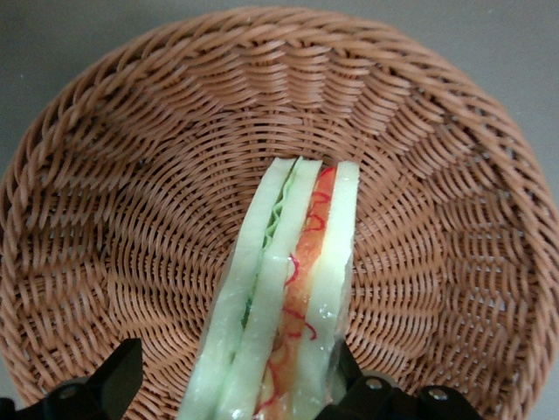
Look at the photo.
pixel (98, 243) observed depth - 21 centimetres
camera depth of pixel (76, 116) - 15 centimetres
dist pixel (319, 329) to pixel (280, 176) - 8 centimetres
